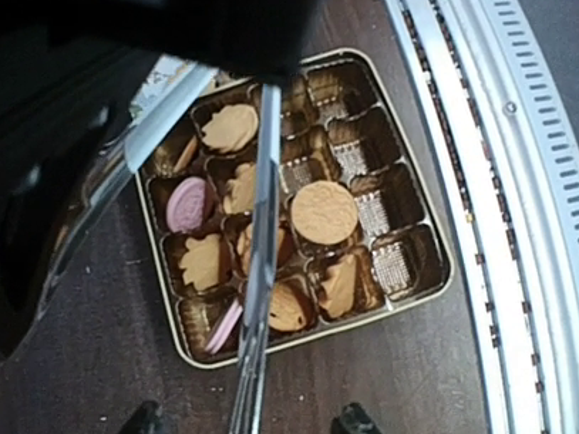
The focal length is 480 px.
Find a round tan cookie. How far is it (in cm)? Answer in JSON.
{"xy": [323, 212], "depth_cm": 30.1}
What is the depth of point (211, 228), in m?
0.322
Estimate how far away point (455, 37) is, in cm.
37.6
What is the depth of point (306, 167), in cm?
32.6
